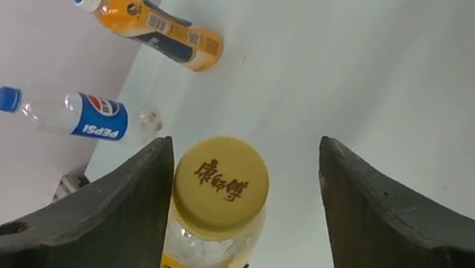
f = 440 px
1. Which side of the yellow cap at column 220, row 192, left or right in the camera view, faces away from the tall yellow-orange bottle at column 128, row 15?
right
2. Seen by the camera, which item is not farther right, the tall yellow-orange bottle at column 128, row 15 or the yellow cap at column 220, row 192?
the tall yellow-orange bottle
3. Which would a tape measure from the camera show a smaller reading for, the yellow cap at column 220, row 192 or the tall yellow-orange bottle at column 128, row 15?
the yellow cap
